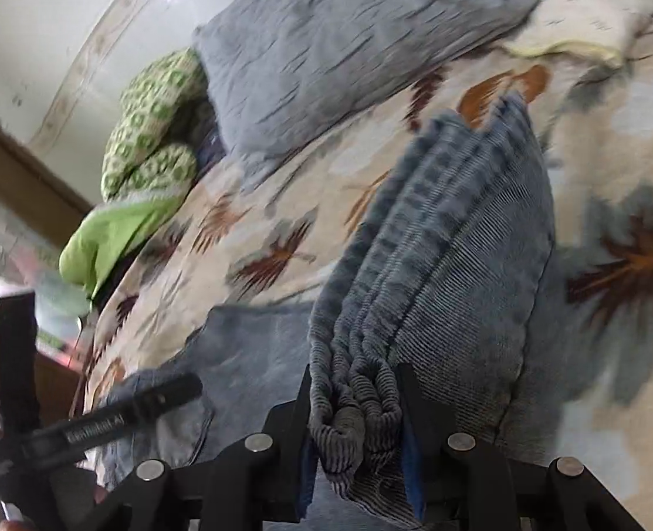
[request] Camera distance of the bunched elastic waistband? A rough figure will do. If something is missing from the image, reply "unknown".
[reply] 10 cm
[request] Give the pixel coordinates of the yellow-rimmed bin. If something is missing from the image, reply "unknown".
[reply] unknown
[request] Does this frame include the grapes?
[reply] no
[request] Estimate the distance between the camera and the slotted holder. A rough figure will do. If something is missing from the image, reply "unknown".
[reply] unknown
